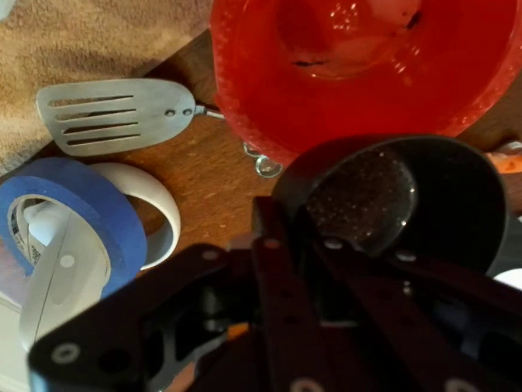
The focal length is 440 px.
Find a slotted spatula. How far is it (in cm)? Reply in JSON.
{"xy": [116, 116], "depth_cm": 25.2}
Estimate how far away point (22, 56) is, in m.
0.250
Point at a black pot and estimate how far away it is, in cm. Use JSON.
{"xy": [462, 201], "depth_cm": 16.8}
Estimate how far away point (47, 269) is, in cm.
25.4
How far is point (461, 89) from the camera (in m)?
0.216
